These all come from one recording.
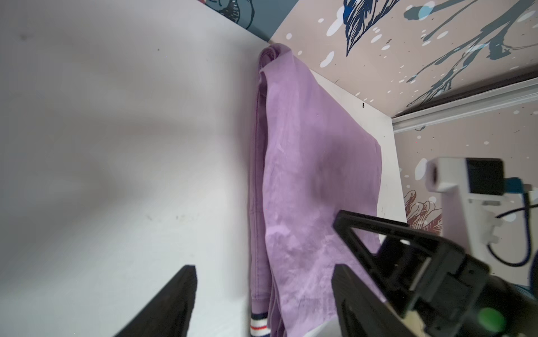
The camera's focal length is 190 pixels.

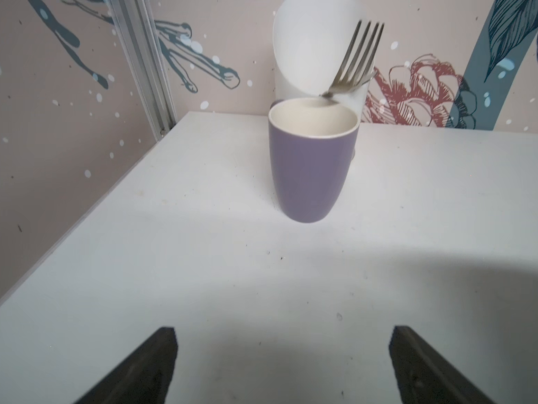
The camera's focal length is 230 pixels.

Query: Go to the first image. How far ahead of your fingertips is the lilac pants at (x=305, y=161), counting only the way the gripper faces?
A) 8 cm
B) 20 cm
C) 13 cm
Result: C)
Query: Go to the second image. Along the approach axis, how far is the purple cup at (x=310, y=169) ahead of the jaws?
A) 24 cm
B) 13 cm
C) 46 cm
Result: B)
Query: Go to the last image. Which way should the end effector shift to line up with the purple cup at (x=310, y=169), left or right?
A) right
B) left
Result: A)
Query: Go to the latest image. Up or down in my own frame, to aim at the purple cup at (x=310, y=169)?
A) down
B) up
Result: B)
